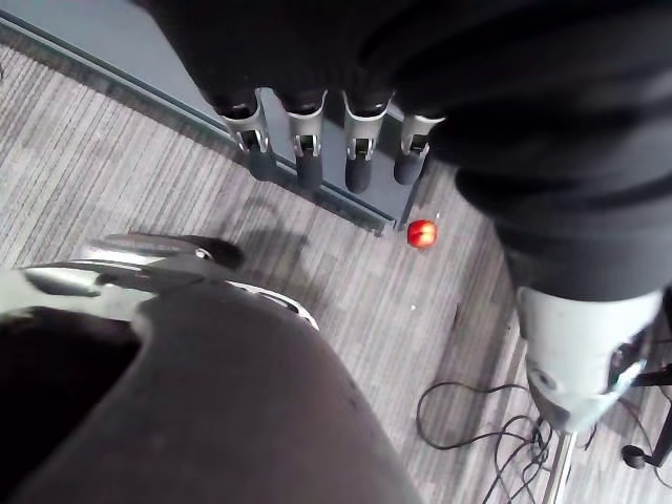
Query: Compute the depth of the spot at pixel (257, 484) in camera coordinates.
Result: ~0.080 metres
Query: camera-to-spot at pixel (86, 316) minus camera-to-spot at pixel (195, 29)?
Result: ~0.076 metres
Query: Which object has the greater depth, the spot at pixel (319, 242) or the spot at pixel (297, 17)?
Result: the spot at pixel (319, 242)
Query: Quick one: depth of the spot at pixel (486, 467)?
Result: ~0.753 metres
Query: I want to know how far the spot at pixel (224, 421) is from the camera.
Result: ~0.094 metres
